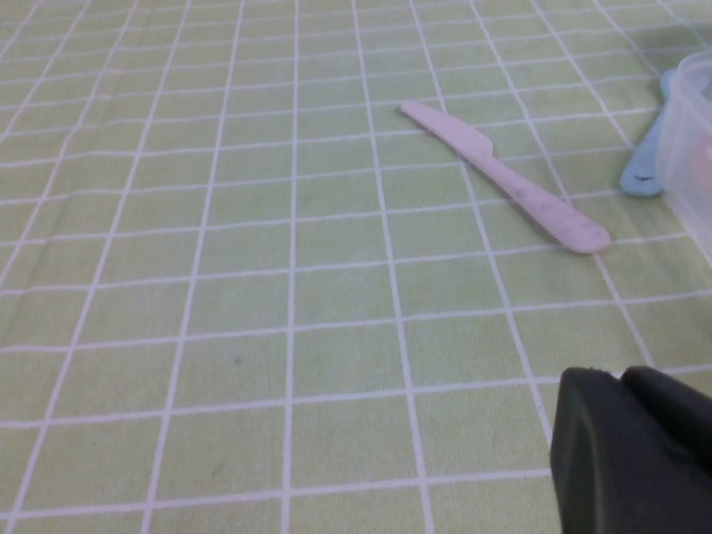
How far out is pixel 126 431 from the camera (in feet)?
0.894

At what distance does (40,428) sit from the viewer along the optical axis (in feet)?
0.906

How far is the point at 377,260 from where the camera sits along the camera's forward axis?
338mm

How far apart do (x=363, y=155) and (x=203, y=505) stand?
0.233m

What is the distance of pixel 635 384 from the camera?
0.107 m

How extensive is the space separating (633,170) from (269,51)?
29.1 cm

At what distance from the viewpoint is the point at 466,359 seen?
0.942ft

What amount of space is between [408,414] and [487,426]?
3.1cm

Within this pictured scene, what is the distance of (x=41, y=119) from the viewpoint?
1.524 ft

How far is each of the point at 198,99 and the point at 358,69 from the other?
0.116 m

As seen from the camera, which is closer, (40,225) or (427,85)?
(40,225)

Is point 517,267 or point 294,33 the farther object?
point 294,33

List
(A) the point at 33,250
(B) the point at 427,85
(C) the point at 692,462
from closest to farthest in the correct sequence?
(C) the point at 692,462 → (A) the point at 33,250 → (B) the point at 427,85

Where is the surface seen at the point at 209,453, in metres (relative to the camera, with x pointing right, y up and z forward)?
(-0.057, -0.069, 0.262)

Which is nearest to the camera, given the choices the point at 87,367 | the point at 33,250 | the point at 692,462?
the point at 692,462

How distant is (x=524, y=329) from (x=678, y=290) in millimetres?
73

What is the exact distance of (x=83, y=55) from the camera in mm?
536

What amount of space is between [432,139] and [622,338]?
18.0 cm

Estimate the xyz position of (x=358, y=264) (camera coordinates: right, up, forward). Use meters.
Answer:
(0.000, 0.005, 0.337)

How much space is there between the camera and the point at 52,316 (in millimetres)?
324

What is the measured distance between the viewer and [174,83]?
1.613 feet

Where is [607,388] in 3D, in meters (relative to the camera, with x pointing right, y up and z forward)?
(0.038, -0.018, 0.104)
